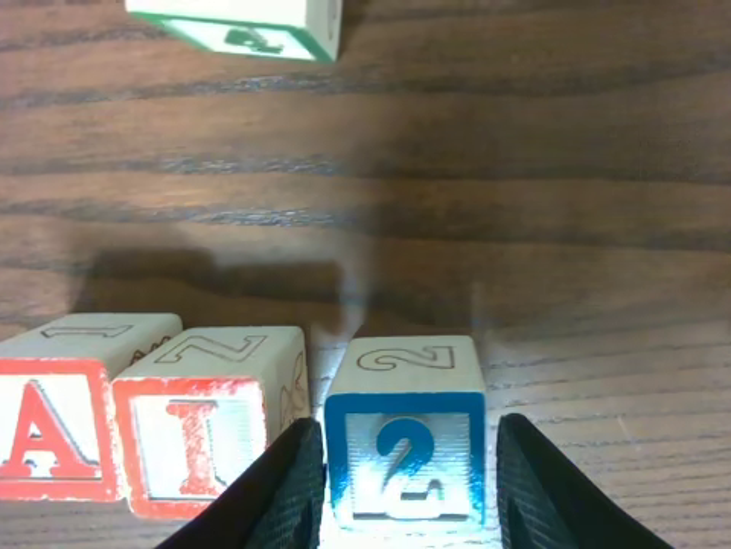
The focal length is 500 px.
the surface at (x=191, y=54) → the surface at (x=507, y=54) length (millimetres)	70
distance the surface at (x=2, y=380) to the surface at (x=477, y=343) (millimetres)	98
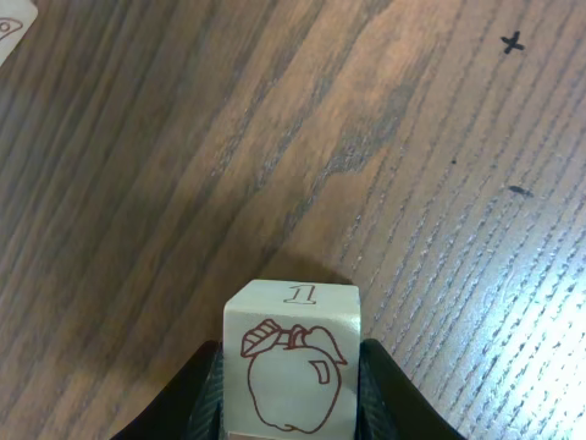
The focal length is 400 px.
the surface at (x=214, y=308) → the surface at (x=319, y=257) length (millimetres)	36
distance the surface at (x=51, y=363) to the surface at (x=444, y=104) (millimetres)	146
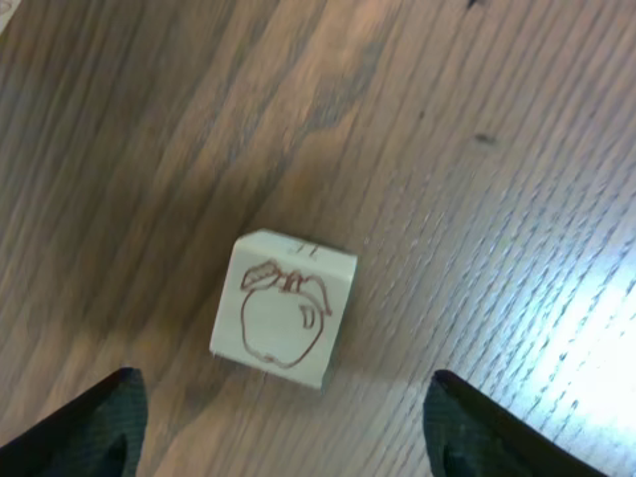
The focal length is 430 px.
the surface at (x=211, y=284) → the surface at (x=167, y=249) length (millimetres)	18
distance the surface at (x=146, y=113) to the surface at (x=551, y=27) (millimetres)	119
